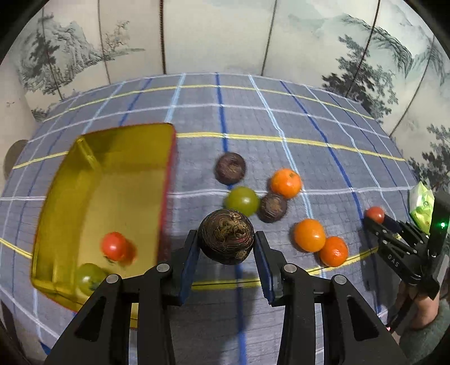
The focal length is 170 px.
Would you say the dark wrinkled fruit at pixel (225, 232) is farther from the viewer than the green tomato at pixel (241, 199), or closer to the viewer?
Options: farther | closer
closer
Which horizontal direction does the dark wrinkled fruit at pixel (225, 232) take toward the small red tomato at pixel (114, 245) in this image, right or left?
Options: left | right
left
The dark wrinkled fruit at pixel (225, 232) wider than 60mm?
Options: Yes | No
No
To get to the small red tomato at pixel (114, 245), must the green tomato at pixel (241, 199) move right or left in the picture?
Options: right | left
left
